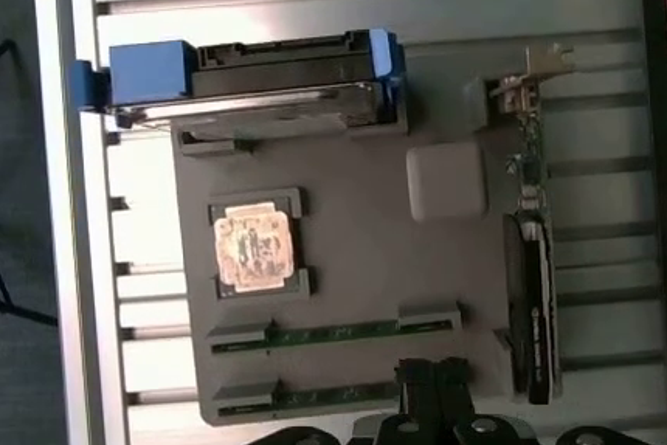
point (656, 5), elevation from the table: 2 centimetres
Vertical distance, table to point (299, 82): 15 centimetres
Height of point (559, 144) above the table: 0 centimetres
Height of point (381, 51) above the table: 16 centimetres
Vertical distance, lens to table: 37 centimetres
